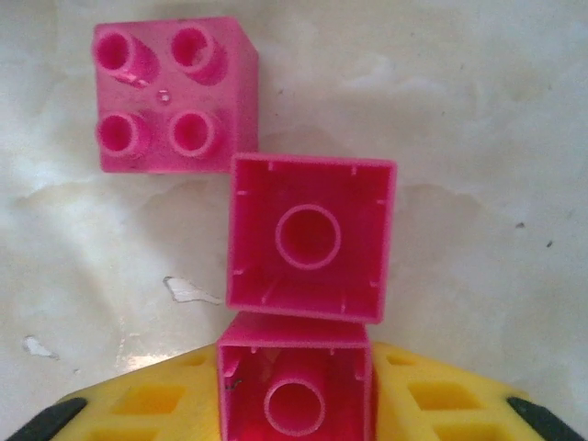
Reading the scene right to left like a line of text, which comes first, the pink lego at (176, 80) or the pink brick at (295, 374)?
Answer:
the pink brick
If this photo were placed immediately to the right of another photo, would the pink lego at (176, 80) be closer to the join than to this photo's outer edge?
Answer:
yes
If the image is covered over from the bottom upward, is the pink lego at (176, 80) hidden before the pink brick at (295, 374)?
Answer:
no
